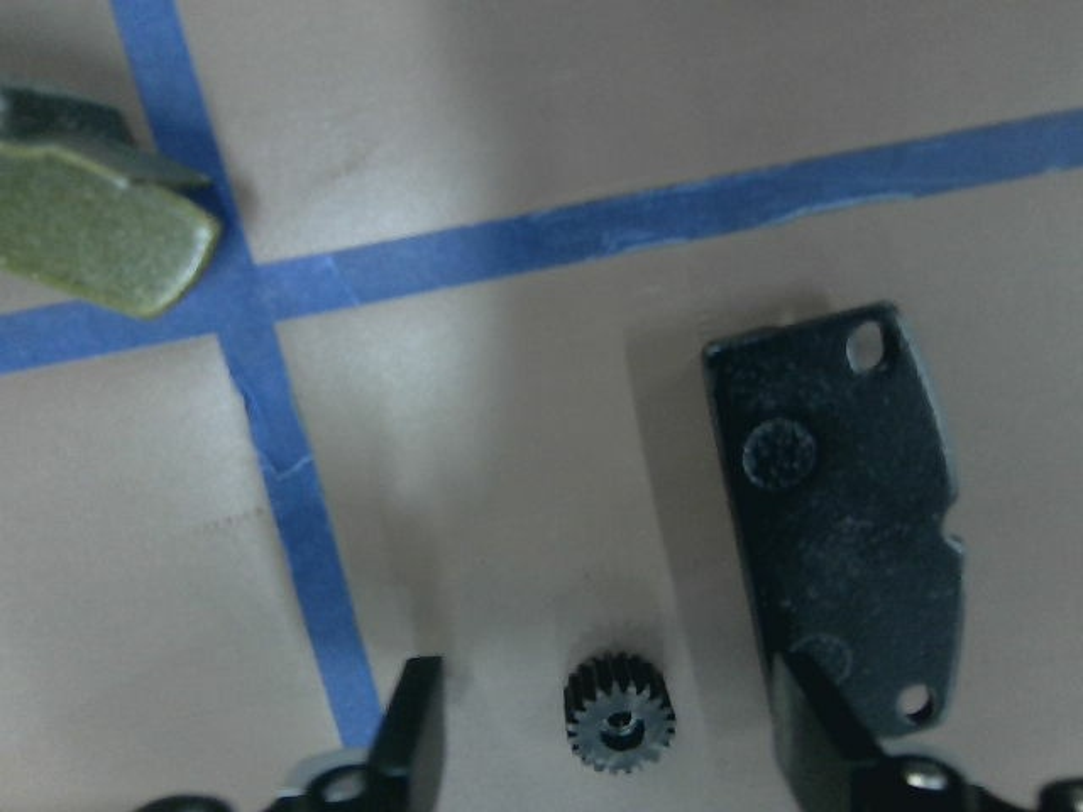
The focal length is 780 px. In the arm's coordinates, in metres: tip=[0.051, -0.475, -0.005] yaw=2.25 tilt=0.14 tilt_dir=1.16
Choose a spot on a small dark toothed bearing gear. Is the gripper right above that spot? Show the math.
Small dark toothed bearing gear: pixel (618, 711)
Where the gripper would land: (606, 690)
Offset right in the picture ≈ 0.001 m
Offset up in the picture ≈ 0.000 m
Picture right, in the arm's axes = (cos(yaw), sin(yaw)) = (cos(2.25), sin(2.25)) = (-0.628, 0.778)
Picture up, in the arm's axes = (-sin(yaw), cos(yaw)) = (-0.778, -0.628)
Move = offset right · picture right + offset up · picture up = 0.001 · (-0.628, 0.778) + 0.000 · (-0.778, -0.628) = (-0.001, 0.001) m
Goal = tip + move = (0.051, -0.475) + (-0.001, 0.001) = (0.050, -0.474) m
Distance to move = √((-0.001)² + 0.001²) = 0.001 m
Lined up (within 0.02 m)? 0.001 < 0.02, so yes
